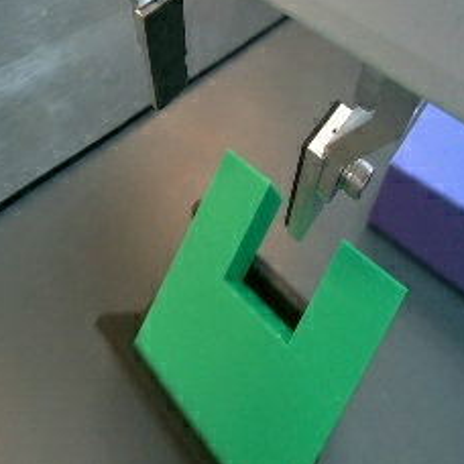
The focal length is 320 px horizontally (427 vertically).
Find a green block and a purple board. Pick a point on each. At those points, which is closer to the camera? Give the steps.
Green block: pixel (265, 397), depth ~ 15.2 cm
Purple board: pixel (426, 202), depth ~ 22.9 cm
Compare the depths: 15.2 < 22.9
Closer to the camera: green block
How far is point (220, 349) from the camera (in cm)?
16.4
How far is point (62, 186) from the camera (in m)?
0.30
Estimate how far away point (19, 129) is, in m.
0.29
